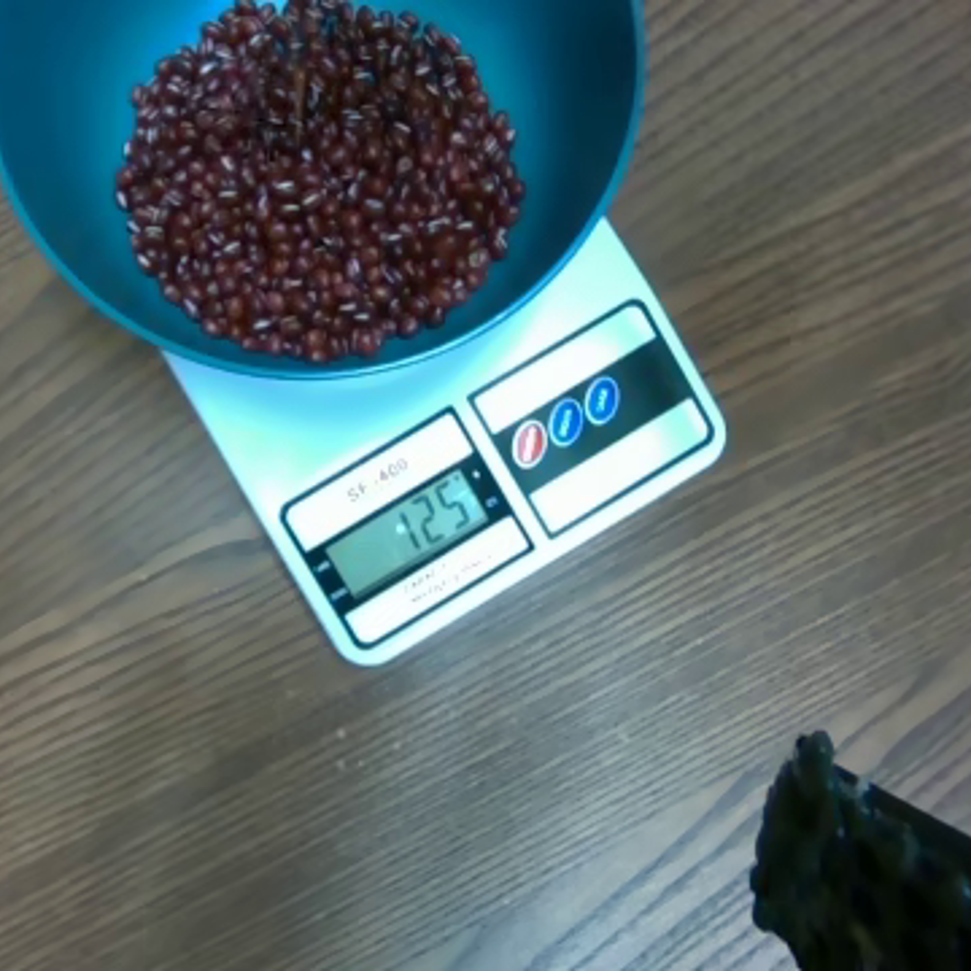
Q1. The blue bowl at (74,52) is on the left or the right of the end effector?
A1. Left.

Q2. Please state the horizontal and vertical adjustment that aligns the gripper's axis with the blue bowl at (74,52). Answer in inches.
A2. Left: 3.2 in, up: 2.9 in.

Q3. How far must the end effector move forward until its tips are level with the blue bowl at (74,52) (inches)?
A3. 8.2 in.

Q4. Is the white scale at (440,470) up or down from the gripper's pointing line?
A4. Down.

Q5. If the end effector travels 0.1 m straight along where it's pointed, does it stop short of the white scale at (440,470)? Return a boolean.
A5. True

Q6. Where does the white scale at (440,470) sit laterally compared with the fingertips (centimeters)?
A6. Right: 2.6 cm.

